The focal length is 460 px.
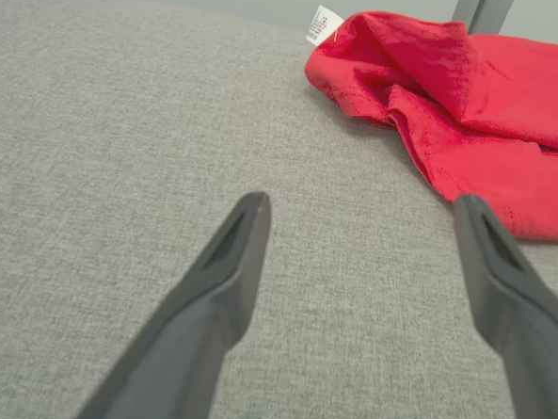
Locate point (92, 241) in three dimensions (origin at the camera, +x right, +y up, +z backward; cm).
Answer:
(-7.5, -1.2, -20.2)

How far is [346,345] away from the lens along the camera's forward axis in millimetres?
180

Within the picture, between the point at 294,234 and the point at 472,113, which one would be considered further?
the point at 472,113

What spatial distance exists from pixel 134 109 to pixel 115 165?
0.049m

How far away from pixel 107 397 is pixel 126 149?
0.636ft

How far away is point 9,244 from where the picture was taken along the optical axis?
198 millimetres

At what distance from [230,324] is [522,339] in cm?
5.0

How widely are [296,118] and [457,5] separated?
0.487 m

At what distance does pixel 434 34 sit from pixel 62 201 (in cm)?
21.2

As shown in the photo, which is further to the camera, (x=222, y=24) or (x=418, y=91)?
(x=222, y=24)

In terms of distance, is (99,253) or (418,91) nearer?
(99,253)

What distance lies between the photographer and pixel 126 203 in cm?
21.8

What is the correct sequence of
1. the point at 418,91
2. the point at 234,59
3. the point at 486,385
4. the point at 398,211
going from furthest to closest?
the point at 234,59 → the point at 418,91 → the point at 398,211 → the point at 486,385

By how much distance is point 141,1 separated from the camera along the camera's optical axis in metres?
0.396

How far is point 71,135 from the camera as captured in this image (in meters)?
0.249

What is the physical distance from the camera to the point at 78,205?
0.215 meters

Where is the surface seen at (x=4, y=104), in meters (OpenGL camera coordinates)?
(-0.145, 0.057, -0.263)

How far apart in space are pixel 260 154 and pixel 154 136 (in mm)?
56

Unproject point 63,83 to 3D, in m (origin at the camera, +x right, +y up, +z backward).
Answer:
(-0.124, 0.075, -0.283)

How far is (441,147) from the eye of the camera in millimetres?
257

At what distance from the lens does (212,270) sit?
0.279 ft

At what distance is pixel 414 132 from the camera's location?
0.256 m

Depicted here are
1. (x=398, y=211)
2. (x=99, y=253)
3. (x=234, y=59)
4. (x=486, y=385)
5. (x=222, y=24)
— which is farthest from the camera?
(x=222, y=24)
